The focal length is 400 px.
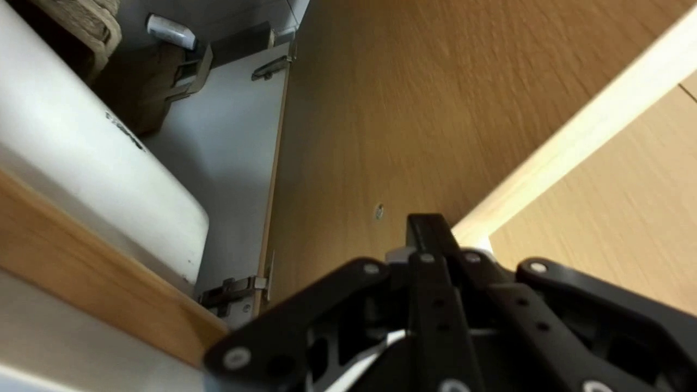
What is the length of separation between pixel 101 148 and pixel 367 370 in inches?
12.49

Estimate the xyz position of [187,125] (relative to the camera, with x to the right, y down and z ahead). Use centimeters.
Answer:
(-30.4, -13.3, 73.9)

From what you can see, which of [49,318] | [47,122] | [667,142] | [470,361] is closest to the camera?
[470,361]

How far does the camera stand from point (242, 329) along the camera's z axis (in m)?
0.10

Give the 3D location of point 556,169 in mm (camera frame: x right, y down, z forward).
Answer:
(72, -10, 141)

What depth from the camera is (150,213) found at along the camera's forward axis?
35.2cm

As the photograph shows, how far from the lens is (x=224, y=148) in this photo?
0.66 metres

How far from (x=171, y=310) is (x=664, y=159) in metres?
0.98

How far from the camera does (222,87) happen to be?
796 millimetres

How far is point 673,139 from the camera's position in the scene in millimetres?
869

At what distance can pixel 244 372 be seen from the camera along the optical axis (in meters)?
0.08

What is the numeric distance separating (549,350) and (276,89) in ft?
2.37

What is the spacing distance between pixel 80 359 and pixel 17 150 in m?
0.15

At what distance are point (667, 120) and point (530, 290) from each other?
1.06 metres

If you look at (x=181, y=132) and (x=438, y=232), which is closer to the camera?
(x=438, y=232)

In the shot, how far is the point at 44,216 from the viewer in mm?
213

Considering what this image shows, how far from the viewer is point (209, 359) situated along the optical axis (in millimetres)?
84

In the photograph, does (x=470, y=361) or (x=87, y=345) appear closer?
(x=470, y=361)

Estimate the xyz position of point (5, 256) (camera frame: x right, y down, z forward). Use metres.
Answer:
(-0.161, 0.027, 0.186)

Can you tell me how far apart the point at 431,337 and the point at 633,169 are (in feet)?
3.17

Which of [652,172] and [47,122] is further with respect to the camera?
[652,172]

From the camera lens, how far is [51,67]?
11.46 inches

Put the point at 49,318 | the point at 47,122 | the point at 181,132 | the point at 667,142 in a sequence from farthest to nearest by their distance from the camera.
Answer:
the point at 667,142 > the point at 181,132 > the point at 47,122 > the point at 49,318
